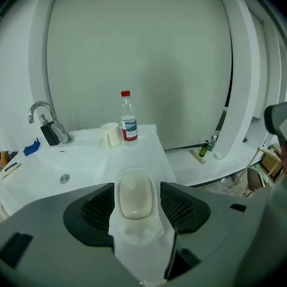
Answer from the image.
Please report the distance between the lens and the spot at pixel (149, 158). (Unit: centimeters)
32.8 centimeters or so.

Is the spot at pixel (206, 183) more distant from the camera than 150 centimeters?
Nope.

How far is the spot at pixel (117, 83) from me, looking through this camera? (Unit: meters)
Approximately 0.494 meters.

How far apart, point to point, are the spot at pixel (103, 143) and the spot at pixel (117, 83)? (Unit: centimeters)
approx 42.5 centimeters

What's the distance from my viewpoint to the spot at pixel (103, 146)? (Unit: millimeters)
I'd estimate 392 millimeters.

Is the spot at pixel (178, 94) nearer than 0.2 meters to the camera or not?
Nope.

